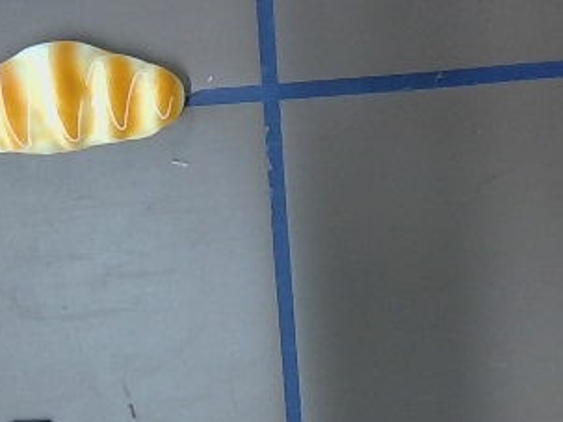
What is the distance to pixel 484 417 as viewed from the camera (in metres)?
0.55

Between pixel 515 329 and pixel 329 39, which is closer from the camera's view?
pixel 329 39

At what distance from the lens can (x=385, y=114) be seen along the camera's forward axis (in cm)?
51.2

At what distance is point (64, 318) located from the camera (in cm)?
53.1

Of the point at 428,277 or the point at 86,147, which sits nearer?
the point at 86,147

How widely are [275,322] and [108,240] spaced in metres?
0.11

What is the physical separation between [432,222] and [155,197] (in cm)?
16.6

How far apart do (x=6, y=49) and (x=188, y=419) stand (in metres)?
0.25

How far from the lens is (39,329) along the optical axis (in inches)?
20.95

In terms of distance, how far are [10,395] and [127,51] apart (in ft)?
0.74

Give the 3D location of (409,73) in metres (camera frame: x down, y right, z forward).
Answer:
(-0.080, 0.074, 0.508)

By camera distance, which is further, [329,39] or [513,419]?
[513,419]

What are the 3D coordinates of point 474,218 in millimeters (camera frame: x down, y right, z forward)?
(5, 116, 525)

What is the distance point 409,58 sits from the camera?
0.51 m

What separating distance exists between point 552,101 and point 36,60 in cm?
29.6

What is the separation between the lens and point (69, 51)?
0.48m

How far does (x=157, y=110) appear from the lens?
1.592 ft

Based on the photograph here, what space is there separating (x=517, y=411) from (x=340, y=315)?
0.419 ft

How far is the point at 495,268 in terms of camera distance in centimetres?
53.1

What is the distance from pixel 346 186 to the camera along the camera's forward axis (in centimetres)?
52.0

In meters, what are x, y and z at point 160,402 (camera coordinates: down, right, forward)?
(0.120, -0.076, 0.542)
